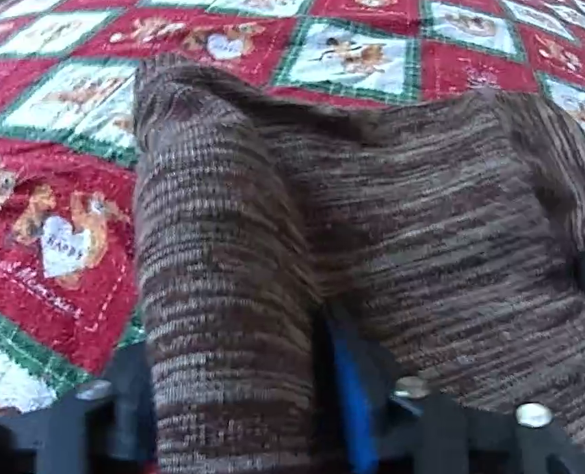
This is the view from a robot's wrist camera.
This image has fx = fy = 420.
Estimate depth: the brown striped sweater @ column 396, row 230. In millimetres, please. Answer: 132 mm.
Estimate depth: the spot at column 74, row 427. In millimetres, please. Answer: 63 mm.
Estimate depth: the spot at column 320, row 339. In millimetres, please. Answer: 103 mm.
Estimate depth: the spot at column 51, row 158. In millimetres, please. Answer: 172 mm.
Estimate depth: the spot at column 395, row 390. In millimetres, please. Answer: 80 mm.
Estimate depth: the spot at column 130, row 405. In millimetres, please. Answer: 75 mm.
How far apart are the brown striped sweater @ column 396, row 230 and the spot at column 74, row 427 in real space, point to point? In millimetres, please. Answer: 107 mm.
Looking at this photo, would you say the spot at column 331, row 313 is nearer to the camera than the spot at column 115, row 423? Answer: No.
